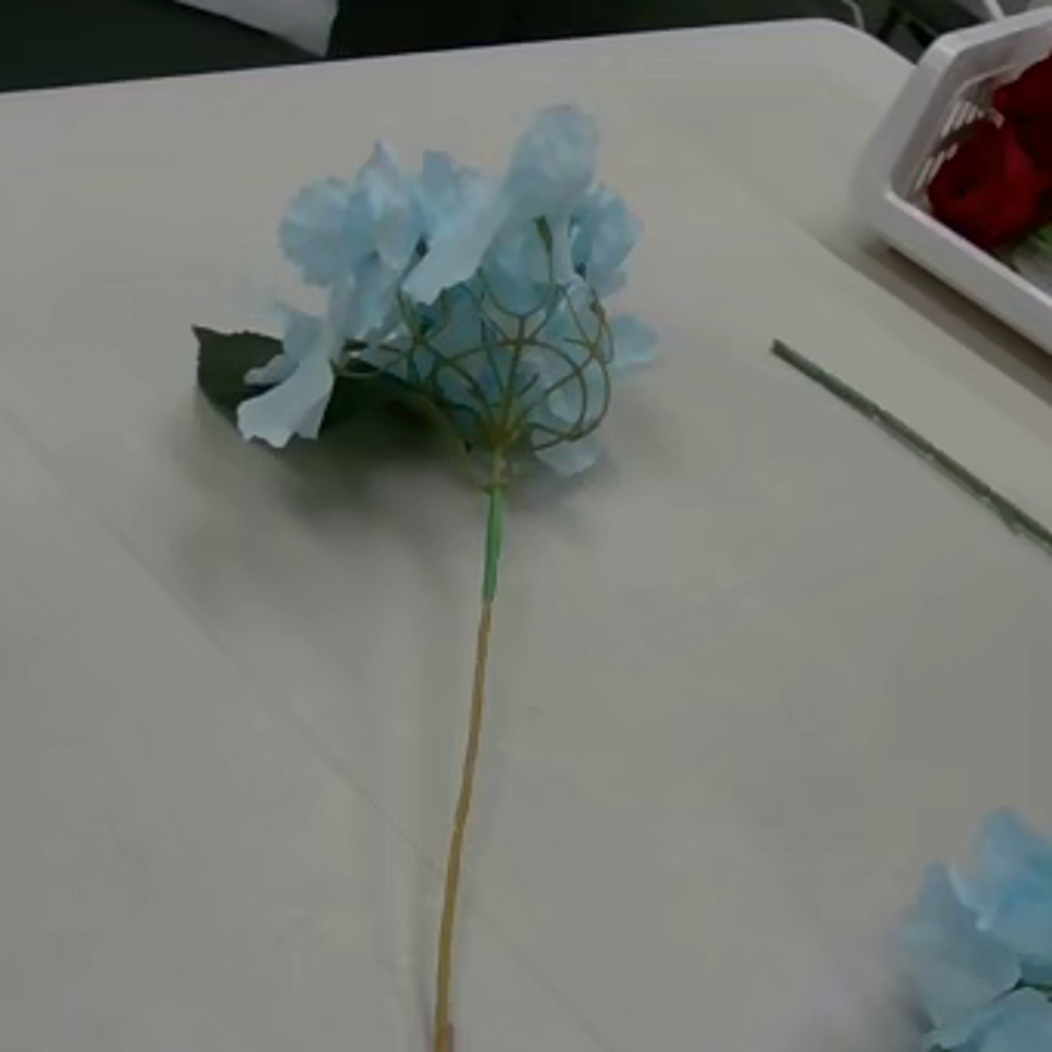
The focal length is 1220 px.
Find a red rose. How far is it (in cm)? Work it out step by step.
Pixel: (988, 189)
Endpoints: (952, 156), (1034, 226)
Size in the image = sqrt((1034 - 952)^2 + (226 - 156)^2) = 108 px
Physical size: about 6.6 cm
Depth = focal length * physical size / size in the image = 1220 * 6.6 / 108 = 74.6 cm
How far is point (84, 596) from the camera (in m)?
0.339
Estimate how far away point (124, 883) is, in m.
0.286
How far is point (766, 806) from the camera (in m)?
0.379
